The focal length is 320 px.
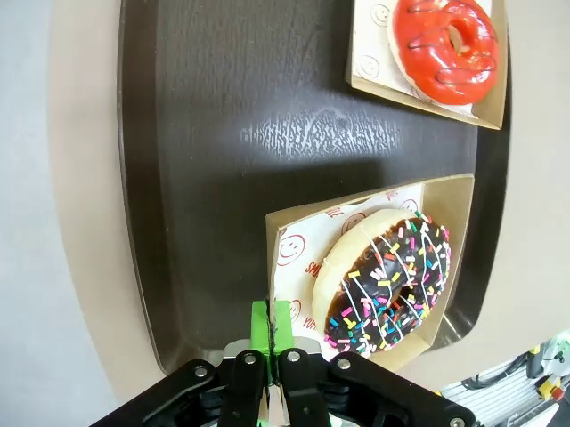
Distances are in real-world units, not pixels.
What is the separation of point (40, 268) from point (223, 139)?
184mm

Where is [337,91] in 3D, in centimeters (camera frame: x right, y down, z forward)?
(4.1, -9.0, 21.1)

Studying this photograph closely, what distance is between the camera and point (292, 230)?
0.154m

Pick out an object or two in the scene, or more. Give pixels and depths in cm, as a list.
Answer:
- red donut (449, 49): 17.4 cm
- dark purple sprinkled donut (387, 294): 16.5 cm

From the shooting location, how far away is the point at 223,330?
0.252m

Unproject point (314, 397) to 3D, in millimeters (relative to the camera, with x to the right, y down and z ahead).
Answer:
(9, 48, 77)

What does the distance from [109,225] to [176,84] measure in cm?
11.1

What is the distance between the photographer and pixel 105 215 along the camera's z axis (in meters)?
0.211

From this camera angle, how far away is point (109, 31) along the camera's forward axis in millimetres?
175

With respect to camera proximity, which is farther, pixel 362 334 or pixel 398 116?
pixel 398 116

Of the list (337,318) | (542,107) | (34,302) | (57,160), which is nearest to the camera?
(337,318)

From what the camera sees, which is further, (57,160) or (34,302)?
(34,302)

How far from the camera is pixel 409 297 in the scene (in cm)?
17.5

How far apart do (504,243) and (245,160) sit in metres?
0.276

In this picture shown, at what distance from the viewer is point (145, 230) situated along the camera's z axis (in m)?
0.210

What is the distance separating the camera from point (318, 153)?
0.727 ft

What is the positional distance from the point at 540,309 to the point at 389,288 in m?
0.360

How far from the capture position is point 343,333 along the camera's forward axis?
0.541ft
